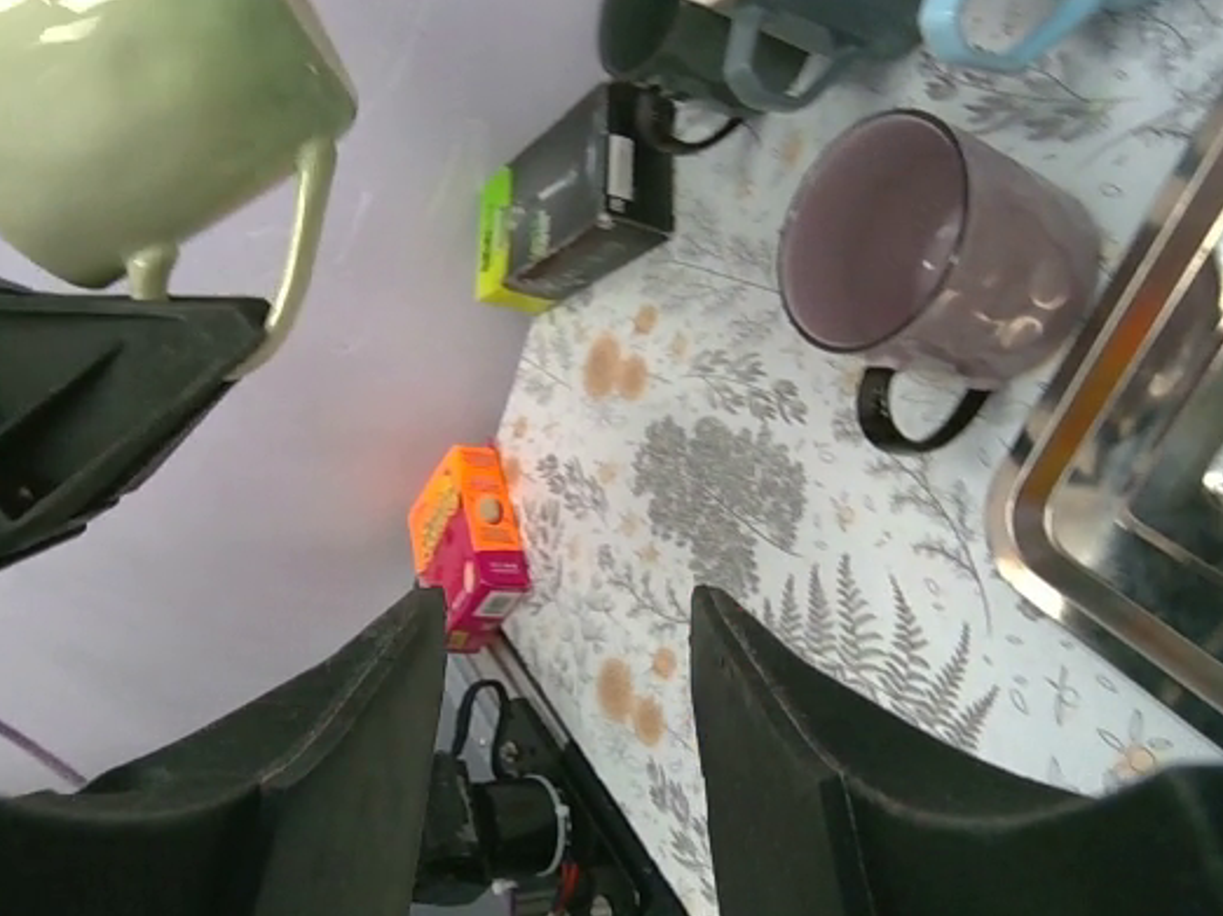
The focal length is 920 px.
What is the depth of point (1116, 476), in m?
0.334
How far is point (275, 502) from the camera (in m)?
0.769
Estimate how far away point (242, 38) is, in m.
0.212
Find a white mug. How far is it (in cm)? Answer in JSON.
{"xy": [108, 83], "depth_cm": 20.6}
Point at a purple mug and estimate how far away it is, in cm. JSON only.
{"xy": [961, 310], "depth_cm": 31.6}
